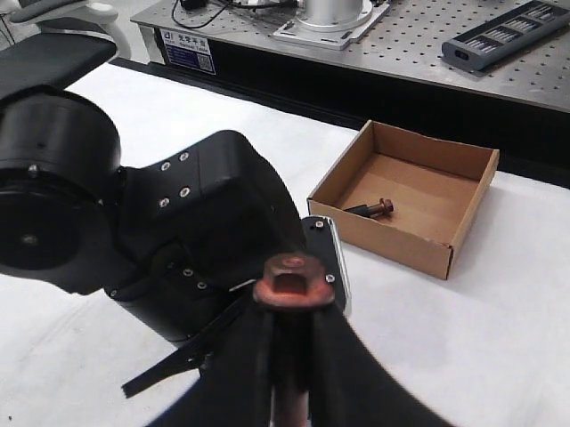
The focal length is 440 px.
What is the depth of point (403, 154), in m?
0.54
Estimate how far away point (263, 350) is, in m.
0.09
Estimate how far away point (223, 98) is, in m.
0.69
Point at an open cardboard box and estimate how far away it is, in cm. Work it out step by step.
Pixel: (392, 240)
Endpoints: (335, 162), (475, 217)
Span in pixels = √((475 − 335)² + (217 − 162)²) = 150 px
Actual span ≈ 15.0 cm
Distance = focal length × actual span / span in pixels = 440 × 15.0 / 150 = 44.0 cm
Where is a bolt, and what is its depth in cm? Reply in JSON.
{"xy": [292, 283], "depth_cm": 10.4}
